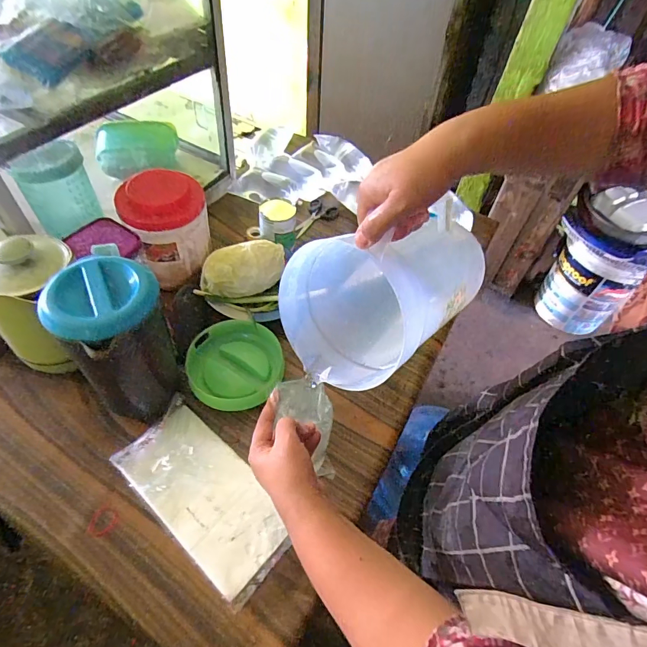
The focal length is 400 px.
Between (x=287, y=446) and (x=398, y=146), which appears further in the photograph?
(x=398, y=146)

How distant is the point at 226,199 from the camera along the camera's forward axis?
3.093 ft

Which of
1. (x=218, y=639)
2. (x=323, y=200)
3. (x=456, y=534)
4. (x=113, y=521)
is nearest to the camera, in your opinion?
(x=456, y=534)

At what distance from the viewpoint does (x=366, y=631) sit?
0.944ft

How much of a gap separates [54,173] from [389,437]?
66.1 cm

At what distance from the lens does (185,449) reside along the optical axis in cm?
56.8

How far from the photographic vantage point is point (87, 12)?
0.59 metres

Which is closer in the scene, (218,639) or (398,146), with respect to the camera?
(218,639)

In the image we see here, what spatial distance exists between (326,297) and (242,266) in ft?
0.85

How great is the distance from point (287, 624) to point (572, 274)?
58.05 inches

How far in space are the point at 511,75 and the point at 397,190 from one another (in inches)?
47.08

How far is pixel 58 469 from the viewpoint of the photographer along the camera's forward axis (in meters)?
0.55

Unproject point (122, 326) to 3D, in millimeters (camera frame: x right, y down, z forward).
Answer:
(-231, 4, 458)

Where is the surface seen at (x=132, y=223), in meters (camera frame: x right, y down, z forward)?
(-0.313, -0.164, 0.656)

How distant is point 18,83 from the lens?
0.57 m

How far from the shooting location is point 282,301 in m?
0.45

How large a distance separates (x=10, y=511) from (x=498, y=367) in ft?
4.54

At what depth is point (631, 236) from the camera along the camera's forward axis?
130.5cm

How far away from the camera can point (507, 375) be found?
1402 millimetres

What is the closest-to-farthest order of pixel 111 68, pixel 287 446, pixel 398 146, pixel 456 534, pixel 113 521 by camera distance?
pixel 456 534, pixel 287 446, pixel 113 521, pixel 111 68, pixel 398 146

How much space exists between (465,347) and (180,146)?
1172 mm

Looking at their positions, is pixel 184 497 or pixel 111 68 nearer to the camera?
pixel 184 497

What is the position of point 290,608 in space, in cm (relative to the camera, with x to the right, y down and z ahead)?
(-3.9, 33.3, 46.8)
